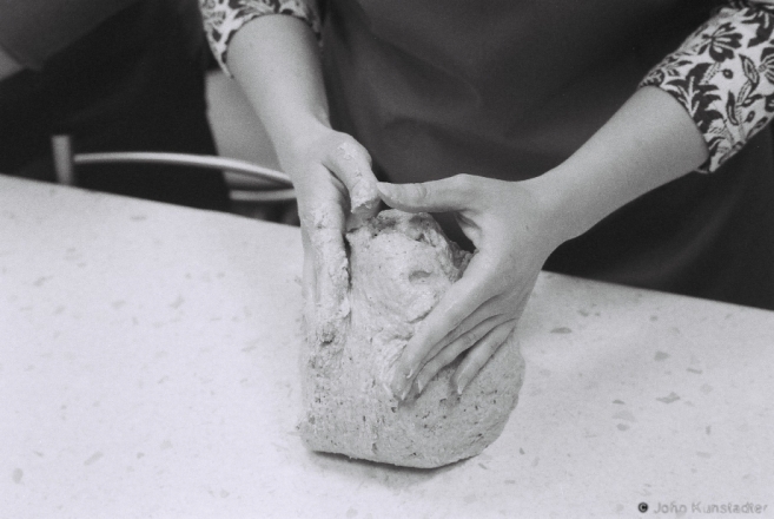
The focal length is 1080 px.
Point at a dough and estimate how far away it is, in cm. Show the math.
Location: (379, 340)
Opposite edges: (391, 210), (405, 465)
Apparent size = √((405 - 391)² + (465 - 210)²) = 255 px
Real size ≈ 17.5 cm
Distance from the camera = focal length × real size / apparent size = 1080 × 17.5 / 255 = 74.1 cm
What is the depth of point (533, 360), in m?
0.81
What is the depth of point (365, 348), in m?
0.74
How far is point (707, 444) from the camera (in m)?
0.75
